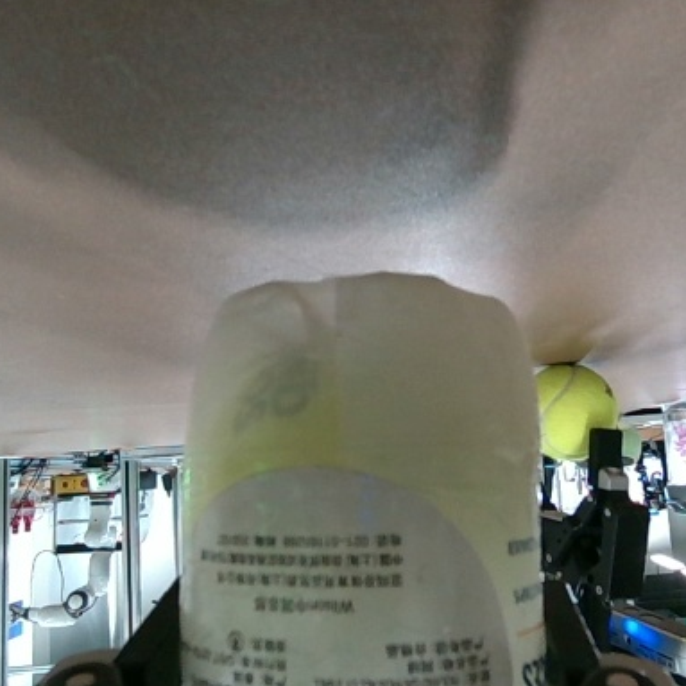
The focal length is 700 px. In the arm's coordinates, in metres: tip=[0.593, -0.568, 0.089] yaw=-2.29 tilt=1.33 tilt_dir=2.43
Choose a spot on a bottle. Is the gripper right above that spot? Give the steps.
Bottle: at (362, 591)
Where the gripper would land: (341, 232)
Offset right in the image ~ 0.004 m
Offset up in the image ~ 0.056 m (measured in the arm's xy plane; from this camera angle, the point appears below the landing spot)
Image right, in the arm's axes = (cos(yaw), sin(yaw)) = (cos(-2.29), sin(-2.29)) = (-0.659, -0.752)
Image up, in the arm's axes = (-sin(yaw), cos(yaw)) = (0.752, -0.659)
Move = offset right * image right + offset up * image up = 0.004 * (-0.659, -0.752) + 0.056 * (0.752, -0.659) = (0.039, -0.040) m
Target = tip + move = (0.593, -0.568) + (0.039, -0.040) = (0.632, -0.608) m
Distance to move = sqrt(0.039**2 + (-0.040)**2) = 0.056 m
Lined up (within 0.02 m)? 0.056 >= 0.02, so no
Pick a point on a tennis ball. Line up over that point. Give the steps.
Tennis ball: at (577, 402)
Where the gripper would land: (341, 232)
Offset right in the image ~ 0.121 m
Offset up in the image ~ -0.284 m
Image right, in the arm's axes = (cos(yaw), sin(yaw)) = (cos(-2.29), sin(-2.29)) = (-0.659, -0.752)
Image up, in the arm's axes = (-sin(yaw), cos(yaw)) = (0.752, -0.659)
Move = offset right * image right + offset up * image up = 0.121 * (-0.659, -0.752) + (-0.284) * (0.752, -0.659) = (-0.293, 0.096) m
Target = tip + move = (0.593, -0.568) + (-0.293, 0.096) = (0.300, -0.472) m
Distance to move = sqrt((-0.293)**2 + 0.096**2) = 0.308 m
Lined up already (within 0.02 m)? 0.308 >= 0.02, so no
